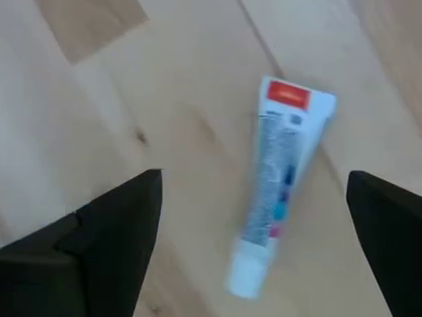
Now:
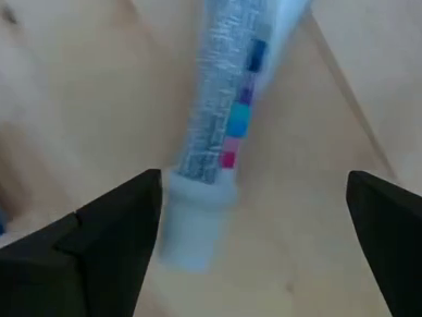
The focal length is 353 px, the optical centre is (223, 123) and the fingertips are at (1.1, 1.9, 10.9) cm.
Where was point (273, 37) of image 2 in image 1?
[299, 163]
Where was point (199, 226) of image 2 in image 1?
[254, 272]
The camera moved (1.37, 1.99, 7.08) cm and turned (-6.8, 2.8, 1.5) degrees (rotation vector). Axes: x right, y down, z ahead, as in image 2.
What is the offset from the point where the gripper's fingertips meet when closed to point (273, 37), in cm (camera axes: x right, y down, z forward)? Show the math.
Match in image 1: (299, 163)
Lens distortion: small
Without the rotation = (299, 163) rotated by (6.8, -2.8, -1.5) degrees = (281, 119)
Parallax in y = 119 - 37 = 82 px
Pixels from centre = 119 - 123 = -4 px
Depth = (focal length * move down - pixels from centre * move ahead) / parallax = (353 * 1.99 - (-4) * 7.08) / 82 = (702.47 - (-28.32)) / 82 = 730.79 / 82 = 8.9 cm
Right of the camera = (x - centre x) * depth / focal length = (273 - 223) * 8.9 / 353 = 1.3 cm
Down from the camera = (y - centre y) * depth / focal length = (37 - 123) * 8.9 / 353 = -2.2 cm
From the fingertips = (right, down, depth) - fingertips = (1.3, -2.2, 8.9) - (1.1, 1.9, 10.9) = (0.2, -4.1, -2.0) cm
If I closed now, would that point be between the fingertips? no
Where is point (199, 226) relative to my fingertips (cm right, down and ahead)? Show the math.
Match in image 1: (254, 272)
Lens distortion: small
Without the rotation = (254, 272) rotated by (6.8, -2.8, -1.5) degrees = (239, 224)
Parallax in x = 239 - 199 = 40 px
Pixels from centre = 239 - 223 = 16 px
Depth = (focal length * move right - pixels from centre * move ahead) / parallax = (353 * 1.37 - 16 * 7.08) / 40 = (483.61 - 113.28) / 40 = 370.33 / 40 = 9.3 cm
Right of the camera = (x - centre x) * depth / focal length = (199 - 223) * 9.3 / 353 = -0.6 cm
Down from the camera = (y - centre y) * depth / focal length = (226 - 123) * 9.3 / 353 = 2.7 cm
From the fingertips = (right, down, depth) - fingertips = (-0.6, 2.7, 9.3) - (1.1, 1.9, 10.9) = (-1.7, 0.8, -1.6) cm
If I closed now, would that point be between the fingertips? yes
